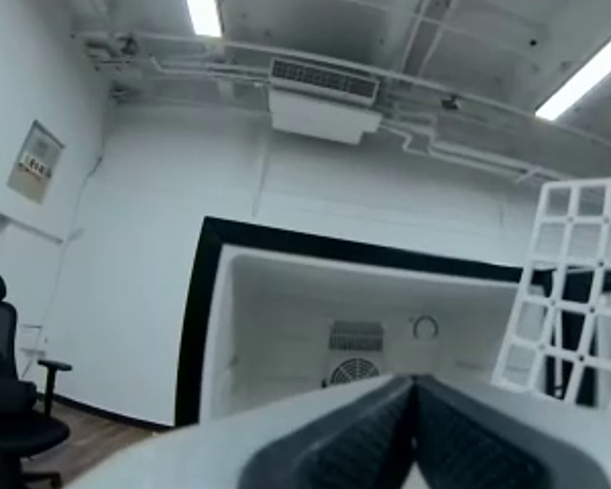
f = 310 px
[request] Taking 7 meters as the threshold, is point (155,192) beyond it from the camera? (yes/no)
[reply] No
[request] Which is at a greater distance from the camera, point (394,1) or point (139,241)? Answer in a sentence.
[reply] In this photo, of point (394,1) and point (139,241), the more distant one is point (139,241).
[request] Point (459,237) — depth? Answer in a sentence.
[reply] Relative to the camera, point (459,237) sits at a depth of 2.9 meters.
[request] How far away from the viewer does point (599,80) sit? Tell me briefly.
[reply] Point (599,80) sits 1.3 meters from the camera.
[request] How far does the camera sit from point (324,141)? Answer in a sentence.
[reply] The distance between the camera and point (324,141) comes out to 3.1 meters.
[request] how far is point (324,141) from point (599,80) in real life
Answer in a sentence.
[reply] Measured point to point, point (599,80) and point (324,141) are 2.5 meters apart.
[request] Compute the depth of point (119,111) in camera coordinates. Answer in a sentence.
[reply] The distance between the camera and point (119,111) comes out to 3.1 meters.
[request] Report the point-to-point distance between point (155,192) and point (119,111). Answer in a sentence.
[reply] Measured point to point, point (155,192) and point (119,111) are 1.1 meters apart.
